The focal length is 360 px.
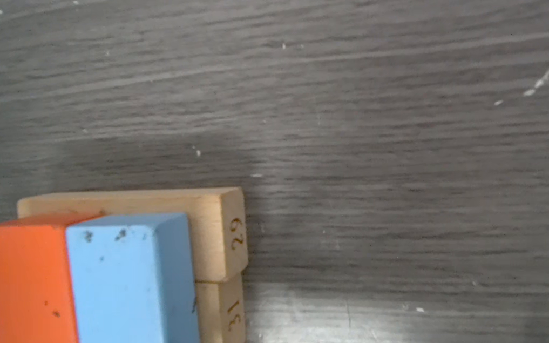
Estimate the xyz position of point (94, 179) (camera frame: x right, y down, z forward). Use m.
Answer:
(-0.063, 0.002, 0.150)

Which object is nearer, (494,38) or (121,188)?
(494,38)

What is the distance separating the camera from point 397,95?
0.328 ft

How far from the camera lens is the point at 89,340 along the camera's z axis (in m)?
0.12

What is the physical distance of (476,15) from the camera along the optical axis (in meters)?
0.09

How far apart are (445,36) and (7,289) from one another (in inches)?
5.66

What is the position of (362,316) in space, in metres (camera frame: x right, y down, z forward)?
(0.028, 0.043, 0.112)

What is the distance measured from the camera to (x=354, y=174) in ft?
0.35

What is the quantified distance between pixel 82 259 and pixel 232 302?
0.142 ft

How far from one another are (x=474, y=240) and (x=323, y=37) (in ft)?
0.23

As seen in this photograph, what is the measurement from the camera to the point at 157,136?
136mm

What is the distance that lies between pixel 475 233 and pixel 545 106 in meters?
0.04

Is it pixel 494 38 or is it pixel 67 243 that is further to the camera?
pixel 67 243

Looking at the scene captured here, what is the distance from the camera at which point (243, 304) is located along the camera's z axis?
0.426ft

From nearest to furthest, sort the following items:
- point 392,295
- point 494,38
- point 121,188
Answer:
point 494,38 → point 392,295 → point 121,188

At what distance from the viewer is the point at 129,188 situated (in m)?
0.14

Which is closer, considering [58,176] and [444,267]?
[444,267]

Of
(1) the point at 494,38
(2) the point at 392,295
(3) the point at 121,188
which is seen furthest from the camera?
(3) the point at 121,188

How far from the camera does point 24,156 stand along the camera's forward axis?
163mm

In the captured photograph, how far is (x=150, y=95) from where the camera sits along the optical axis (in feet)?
0.45

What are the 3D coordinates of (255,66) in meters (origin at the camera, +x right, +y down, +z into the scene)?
(-0.005, -0.031, 0.118)

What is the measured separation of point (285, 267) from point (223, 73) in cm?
6.2

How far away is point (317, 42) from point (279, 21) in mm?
14
